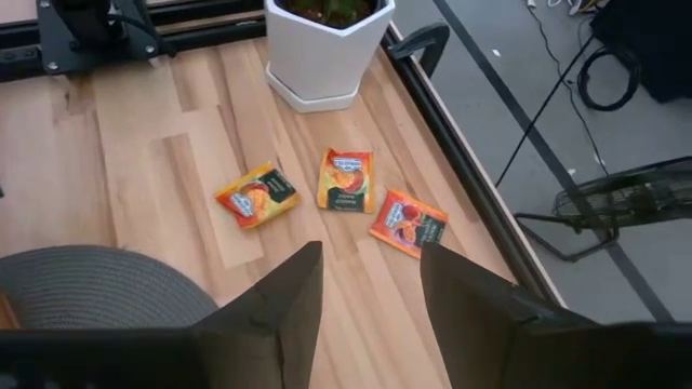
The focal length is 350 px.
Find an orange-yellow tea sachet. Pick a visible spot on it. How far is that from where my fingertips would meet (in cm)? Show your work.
Where the fingertips would meet: pixel (376, 256), depth ~ 10.9 cm
Orange-yellow tea sachet: pixel (261, 195), depth ~ 38.8 cm
Forward = object depth - fingertip depth = 38.8 - 10.9 = 27.9 cm
Right of the fingertips ~ -10.1 cm
Down from the fingertips ~ -2.0 cm
Total distance = sqrt(forward**2 + right**2 + down**2) = sqrt(27.9**2 + (-10.1)**2 + (-2.0)**2) = 29.7 cm
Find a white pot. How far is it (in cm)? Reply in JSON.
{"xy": [320, 54], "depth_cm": 35.9}
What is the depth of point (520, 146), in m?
1.531
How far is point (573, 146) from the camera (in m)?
1.573
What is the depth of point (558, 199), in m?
1.283
